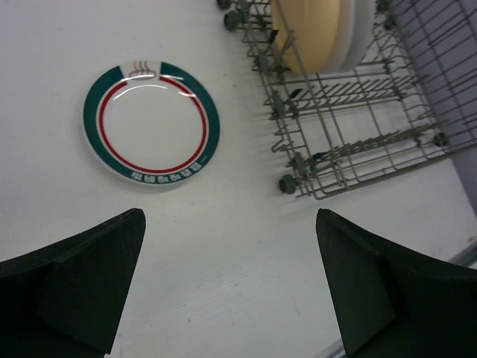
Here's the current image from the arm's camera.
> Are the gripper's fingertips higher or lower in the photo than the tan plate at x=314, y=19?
The gripper's fingertips are lower in the photo.
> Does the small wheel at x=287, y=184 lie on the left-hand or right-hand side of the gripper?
The answer is right.
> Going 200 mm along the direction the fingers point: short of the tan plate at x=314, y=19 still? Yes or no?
yes
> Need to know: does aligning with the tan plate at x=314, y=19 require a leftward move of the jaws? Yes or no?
no
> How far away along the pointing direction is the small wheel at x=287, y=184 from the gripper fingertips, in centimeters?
Close to 22.6 cm.
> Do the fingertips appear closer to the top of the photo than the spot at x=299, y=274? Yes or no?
Yes.
